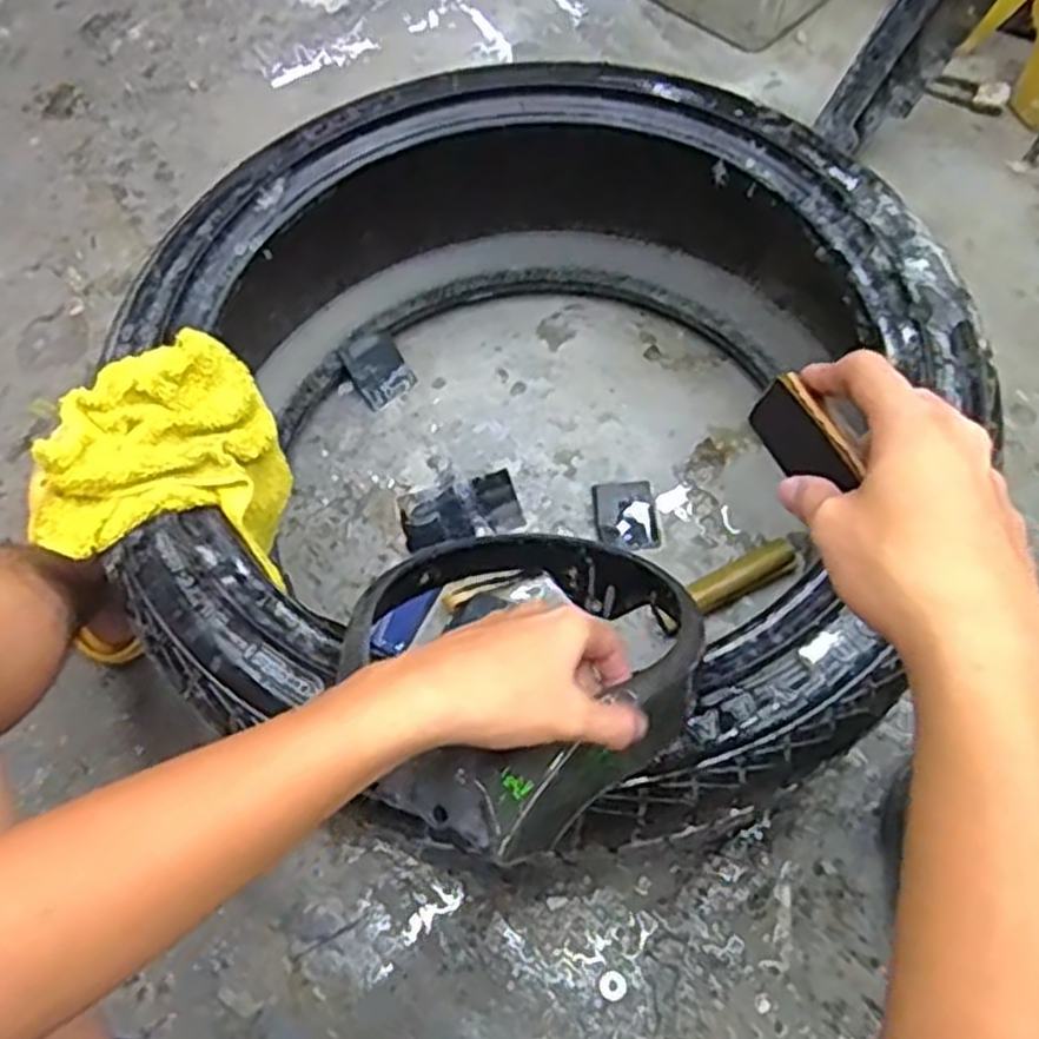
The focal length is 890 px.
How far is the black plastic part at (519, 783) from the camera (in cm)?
54.7
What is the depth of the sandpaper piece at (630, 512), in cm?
87.0
